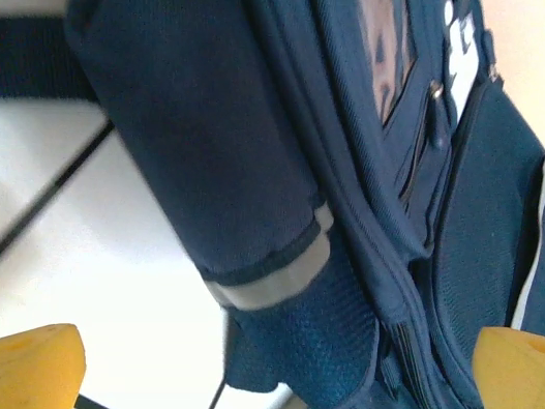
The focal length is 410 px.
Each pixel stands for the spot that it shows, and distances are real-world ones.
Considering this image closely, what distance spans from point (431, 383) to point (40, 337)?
18.3 cm

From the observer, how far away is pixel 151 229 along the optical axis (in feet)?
0.473

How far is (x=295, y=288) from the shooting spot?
0.134 m

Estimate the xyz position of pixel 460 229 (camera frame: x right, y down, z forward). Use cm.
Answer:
(10.6, 1.4, 23.1)

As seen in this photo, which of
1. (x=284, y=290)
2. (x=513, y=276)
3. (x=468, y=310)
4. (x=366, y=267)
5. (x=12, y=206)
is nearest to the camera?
(x=12, y=206)

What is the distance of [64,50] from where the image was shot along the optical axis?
12.0cm

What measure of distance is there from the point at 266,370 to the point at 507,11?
40.5 centimetres

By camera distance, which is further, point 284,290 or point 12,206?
point 284,290

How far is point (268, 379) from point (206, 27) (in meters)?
0.135

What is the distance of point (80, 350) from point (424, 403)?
7.13 inches

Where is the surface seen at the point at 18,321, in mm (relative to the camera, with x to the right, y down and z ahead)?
(-69, 32, 111)

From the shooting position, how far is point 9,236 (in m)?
0.110

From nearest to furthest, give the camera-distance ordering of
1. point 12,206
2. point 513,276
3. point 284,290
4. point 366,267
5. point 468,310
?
point 12,206, point 284,290, point 366,267, point 468,310, point 513,276

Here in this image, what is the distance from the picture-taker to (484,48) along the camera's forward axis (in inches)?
13.63

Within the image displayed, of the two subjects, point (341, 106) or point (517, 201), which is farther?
point (517, 201)

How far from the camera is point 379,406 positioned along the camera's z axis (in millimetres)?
197

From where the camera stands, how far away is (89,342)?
12.6 cm

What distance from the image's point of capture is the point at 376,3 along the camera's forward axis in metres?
0.164

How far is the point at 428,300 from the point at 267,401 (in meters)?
0.090

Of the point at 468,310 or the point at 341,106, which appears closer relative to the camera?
the point at 341,106

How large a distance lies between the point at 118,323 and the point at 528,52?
0.457 meters

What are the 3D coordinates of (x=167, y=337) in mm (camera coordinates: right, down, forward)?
(-38, 48, 148)

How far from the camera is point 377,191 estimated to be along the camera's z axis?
15.1 cm
